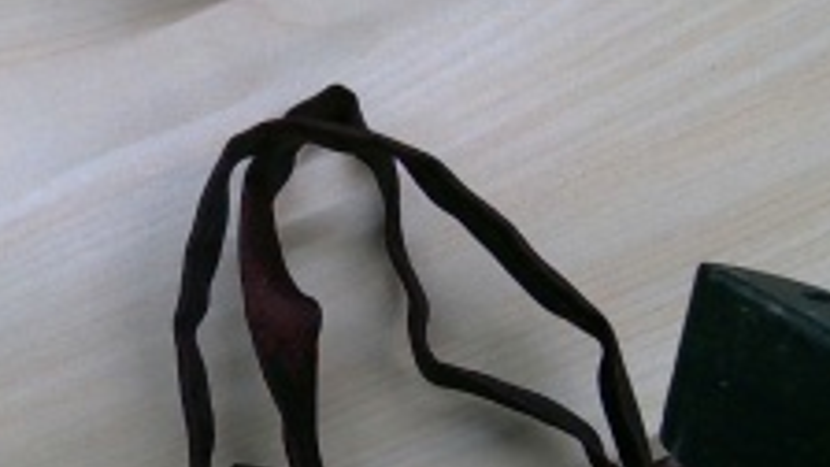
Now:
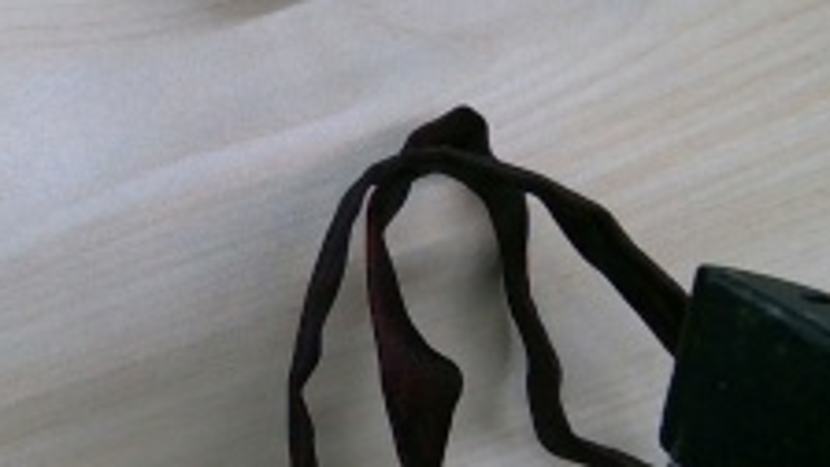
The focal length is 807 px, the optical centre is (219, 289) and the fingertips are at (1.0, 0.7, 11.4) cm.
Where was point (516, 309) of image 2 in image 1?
[395, 259]
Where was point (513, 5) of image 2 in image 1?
out of view
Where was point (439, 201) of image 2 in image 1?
[330, 172]
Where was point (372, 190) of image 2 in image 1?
[248, 161]
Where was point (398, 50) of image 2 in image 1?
[290, 43]
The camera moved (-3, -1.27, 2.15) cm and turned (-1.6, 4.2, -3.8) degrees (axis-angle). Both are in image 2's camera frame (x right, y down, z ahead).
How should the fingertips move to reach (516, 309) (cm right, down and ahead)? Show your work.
Same point in image 1: (395, 259)
Lens distortion: small
Corrected for the turn = (395, 259) rotated by (1.6, -4.2, 3.8) degrees = (336, 247)
Disparity in x = 336 - 516 = -180 px
Pixels from centre = 336 - 219 = 117 px
Depth = (focal length * move right - pixels from centre * move ahead) / disparity = (807 * (-3) - 117 * 2.15) / (-180) = (-2421 - 251.55) / (-180) = -2672.55 / (-180) = 14.8 cm
Right of the camera = (x - centre x) * depth / focal length = (516 - 219) * 14.8 / 807 = 5.4 cm
Down from the camera = (y - centre y) * depth / focal length = (309 - 289) * 14.8 / 807 = 0.4 cm
Offset = (right, down, depth) - fingertips = (5.4, 0.4, 14.8) - (1.0, 0.7, 11.4) = (4.4, -0.3, 3.4) cm
Is that point where the fingertips would close? no
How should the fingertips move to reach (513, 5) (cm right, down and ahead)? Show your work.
Same point in image 1: out of view, so can't triangulate
Depth ~ 16.7 cm
Right of the camera = (x - centre x) * depth / focal length = (513 - 219) * 16.7 / 807 = 6.1 cm
Down from the camera = (y - centre y) * depth / focal length = (5 - 289) * 16.7 / 807 = -5.9 cm
Offset = (right, down, depth) - fingertips = (6.1, -5.9, 16.7) - (1.0, 0.7, 11.4) = (5.1, -6.6, 5.3) cm
Is that point where the fingertips would close? no
